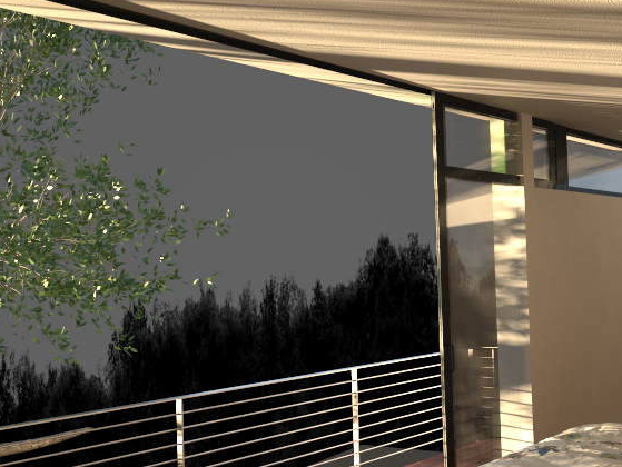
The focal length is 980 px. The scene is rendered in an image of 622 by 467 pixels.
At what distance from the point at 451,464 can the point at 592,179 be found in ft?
10.1

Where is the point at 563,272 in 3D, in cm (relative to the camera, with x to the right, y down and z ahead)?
(182, 29, 700)

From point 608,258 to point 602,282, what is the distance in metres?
0.23

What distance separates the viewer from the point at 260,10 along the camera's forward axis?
3.57 meters

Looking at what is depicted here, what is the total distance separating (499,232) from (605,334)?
186cm

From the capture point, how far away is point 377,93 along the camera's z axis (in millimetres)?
6532

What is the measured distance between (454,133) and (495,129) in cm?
55

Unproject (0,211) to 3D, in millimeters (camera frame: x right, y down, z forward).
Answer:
(-2227, -156, 7246)

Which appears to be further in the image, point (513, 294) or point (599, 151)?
point (599, 151)

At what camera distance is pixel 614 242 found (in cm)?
782

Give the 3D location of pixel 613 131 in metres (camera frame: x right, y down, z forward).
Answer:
(2.30, -0.77, 7.34)

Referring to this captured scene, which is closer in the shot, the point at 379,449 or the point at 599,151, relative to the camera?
the point at 599,151

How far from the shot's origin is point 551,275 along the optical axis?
6.83 m

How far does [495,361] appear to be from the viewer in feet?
20.3

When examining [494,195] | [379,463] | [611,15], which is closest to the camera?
[611,15]

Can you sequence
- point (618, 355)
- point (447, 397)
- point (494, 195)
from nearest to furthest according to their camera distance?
1. point (447, 397)
2. point (494, 195)
3. point (618, 355)

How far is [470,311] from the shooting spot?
235 inches

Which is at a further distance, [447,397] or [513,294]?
[513,294]

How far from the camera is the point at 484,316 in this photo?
20.0ft

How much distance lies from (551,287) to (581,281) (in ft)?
1.77

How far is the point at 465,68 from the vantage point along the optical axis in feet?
15.0

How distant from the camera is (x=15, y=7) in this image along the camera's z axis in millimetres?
4302

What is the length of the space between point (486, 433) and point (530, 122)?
214 centimetres
